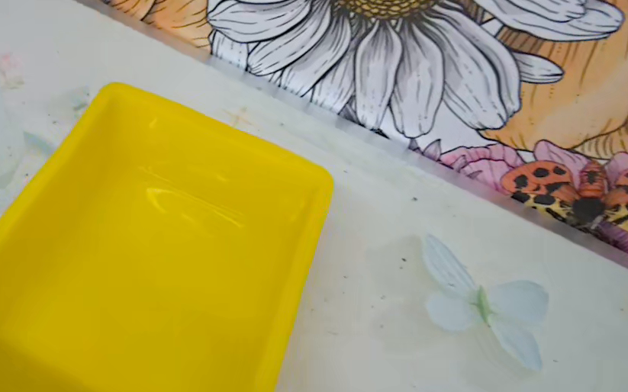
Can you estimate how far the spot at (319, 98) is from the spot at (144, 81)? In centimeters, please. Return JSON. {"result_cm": 18.9}
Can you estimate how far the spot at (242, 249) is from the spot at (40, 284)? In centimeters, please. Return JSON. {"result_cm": 15.3}
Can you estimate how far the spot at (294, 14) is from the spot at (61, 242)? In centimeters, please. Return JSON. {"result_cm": 31.5}
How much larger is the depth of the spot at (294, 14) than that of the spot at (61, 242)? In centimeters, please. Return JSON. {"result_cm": 18.8}
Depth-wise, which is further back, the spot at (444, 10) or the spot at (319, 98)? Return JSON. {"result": "spot at (319, 98)"}
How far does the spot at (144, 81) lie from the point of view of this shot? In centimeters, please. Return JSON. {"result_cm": 48.4}
